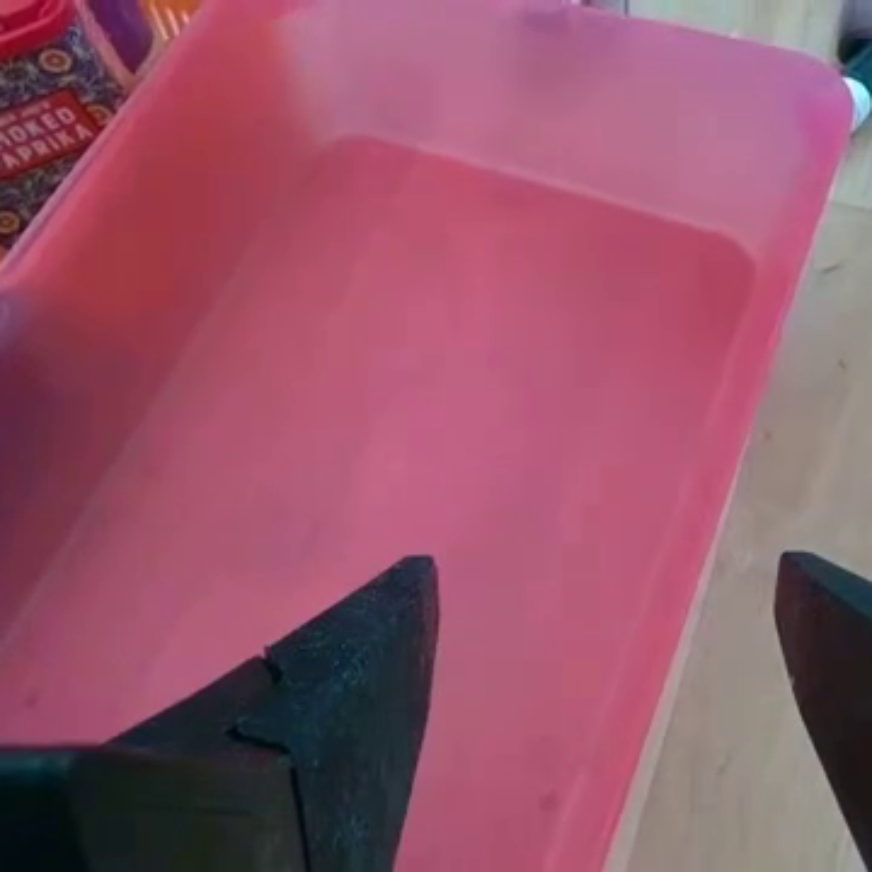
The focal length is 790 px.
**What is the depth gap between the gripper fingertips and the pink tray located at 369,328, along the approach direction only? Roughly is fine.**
0.16m forward.

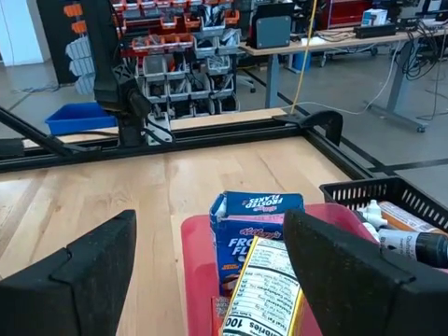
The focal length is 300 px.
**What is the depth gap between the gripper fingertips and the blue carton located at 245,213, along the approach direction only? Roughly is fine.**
0.13m forward.

